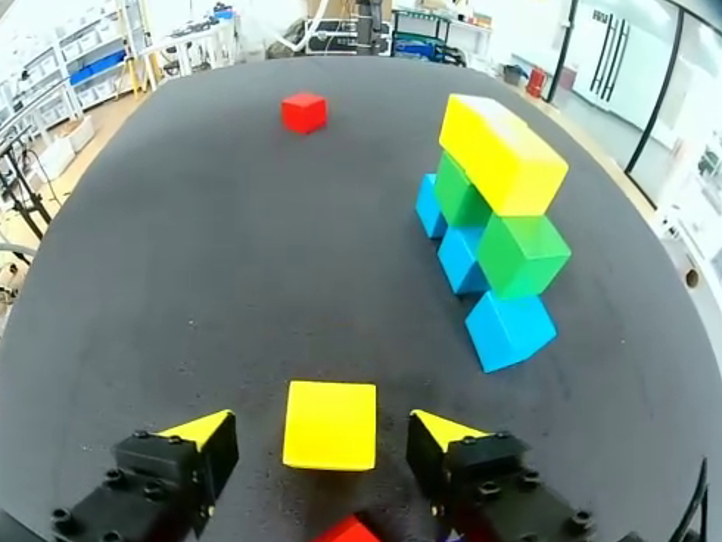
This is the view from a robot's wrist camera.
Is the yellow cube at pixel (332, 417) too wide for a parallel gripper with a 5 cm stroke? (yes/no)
No.
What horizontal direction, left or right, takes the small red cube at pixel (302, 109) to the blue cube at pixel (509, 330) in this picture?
right
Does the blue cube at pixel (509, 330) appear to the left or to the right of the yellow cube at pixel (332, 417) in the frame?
right
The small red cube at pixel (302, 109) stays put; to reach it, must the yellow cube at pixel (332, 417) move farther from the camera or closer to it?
farther
